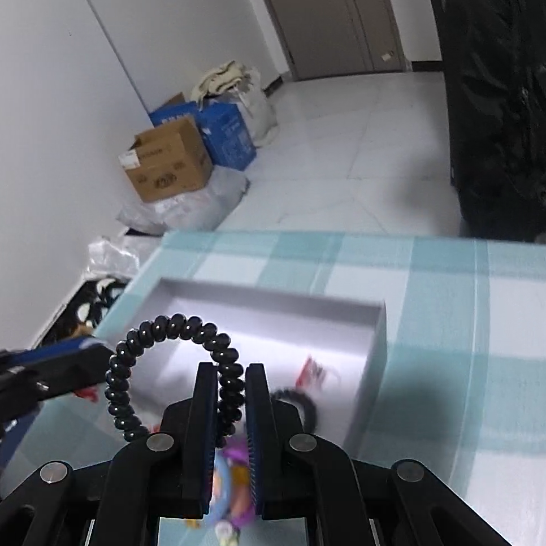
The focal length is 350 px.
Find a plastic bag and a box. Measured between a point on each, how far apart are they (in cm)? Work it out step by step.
Plastic bag: at (206, 207), depth ~ 114.3 cm
Box: at (168, 161), depth ~ 111.7 cm
Offset across the image ~ 20.4 cm
Depth offset = 114.3 - 111.7 = 2.6 cm
Total distance = sqrt(offset across the image**2 + depth offset**2) = sqrt(20.4**2 + 2.6**2) = 20.6 cm
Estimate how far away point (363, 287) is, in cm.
28.2
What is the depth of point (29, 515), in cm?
4.9
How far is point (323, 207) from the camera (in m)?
1.09
